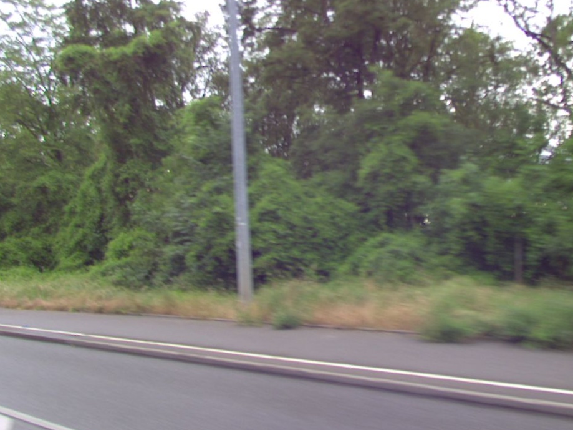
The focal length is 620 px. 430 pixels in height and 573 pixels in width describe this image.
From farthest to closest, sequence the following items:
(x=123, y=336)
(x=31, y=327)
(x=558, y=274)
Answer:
(x=31, y=327), (x=558, y=274), (x=123, y=336)

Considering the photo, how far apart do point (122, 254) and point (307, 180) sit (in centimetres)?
999

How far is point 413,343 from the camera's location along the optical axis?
9.68 m

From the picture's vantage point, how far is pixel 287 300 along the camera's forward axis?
521 inches

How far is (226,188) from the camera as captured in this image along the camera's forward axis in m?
17.9

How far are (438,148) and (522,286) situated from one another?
5633 millimetres

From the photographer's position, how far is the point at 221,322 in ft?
45.3

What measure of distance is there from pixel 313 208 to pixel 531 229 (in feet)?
19.8

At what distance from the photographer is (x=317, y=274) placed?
17237 mm

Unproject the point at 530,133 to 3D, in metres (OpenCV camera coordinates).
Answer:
(7.10, -2.31, 17.98)

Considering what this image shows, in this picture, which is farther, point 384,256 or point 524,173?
point 524,173

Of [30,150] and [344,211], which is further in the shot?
[30,150]

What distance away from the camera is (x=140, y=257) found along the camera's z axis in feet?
77.9

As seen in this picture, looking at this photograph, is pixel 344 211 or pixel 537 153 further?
pixel 344 211

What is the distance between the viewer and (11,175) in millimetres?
41729

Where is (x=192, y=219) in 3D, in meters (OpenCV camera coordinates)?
(-2.57, 0.14, 17.42)

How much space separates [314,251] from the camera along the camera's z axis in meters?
17.5

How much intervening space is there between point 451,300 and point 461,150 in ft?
29.7

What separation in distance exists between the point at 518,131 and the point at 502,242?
191 inches

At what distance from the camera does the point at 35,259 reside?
35.7 meters

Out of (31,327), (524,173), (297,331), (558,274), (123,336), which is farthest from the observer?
(524,173)

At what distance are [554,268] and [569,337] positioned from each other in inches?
270

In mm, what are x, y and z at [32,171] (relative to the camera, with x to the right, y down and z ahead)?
(-15273, -2482, 38693)
